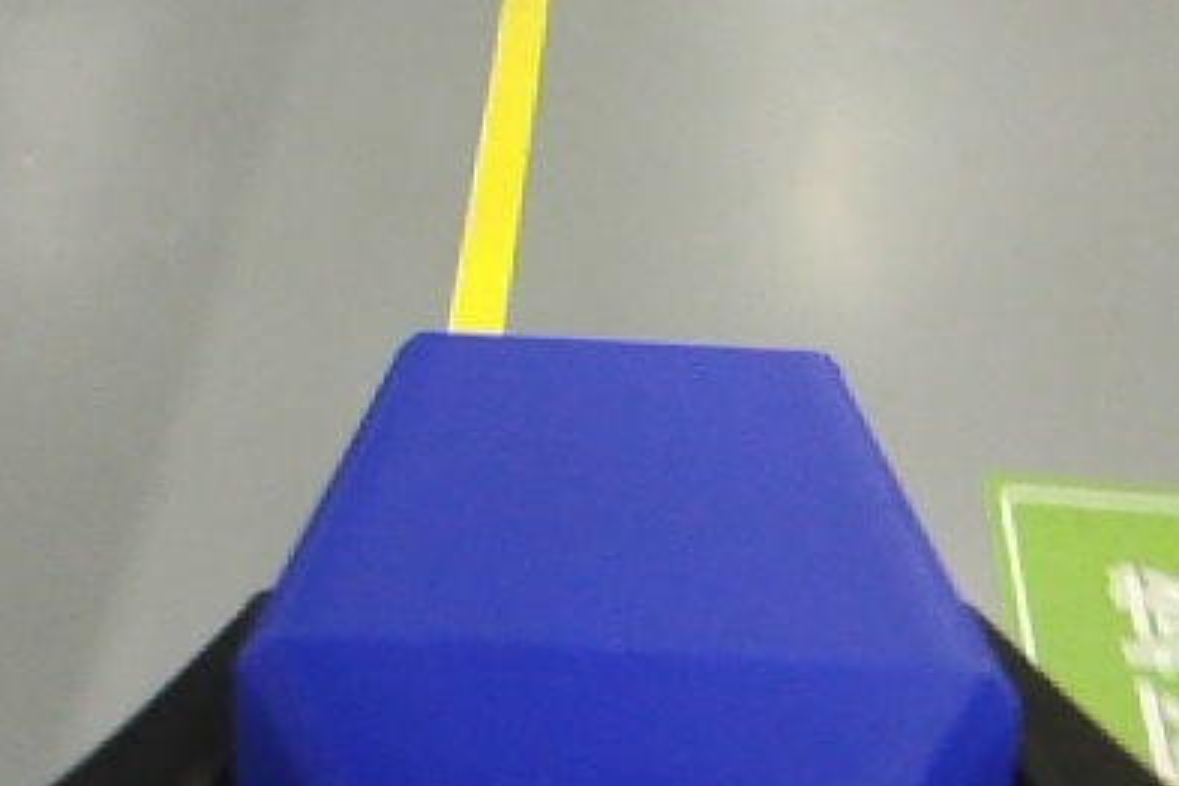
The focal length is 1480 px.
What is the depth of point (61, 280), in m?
1.482
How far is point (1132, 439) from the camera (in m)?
1.437
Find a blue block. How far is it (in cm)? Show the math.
Location: (625, 682)
Edges: (238, 720), (1015, 720)
Size in the image = 1015 - 238 = 777 px
Actual size ≈ 4.8 cm
Depth = focal length · actual size / size in the image = 1480 · 4.8 / 777 = 9.1 cm
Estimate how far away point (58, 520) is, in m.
1.286
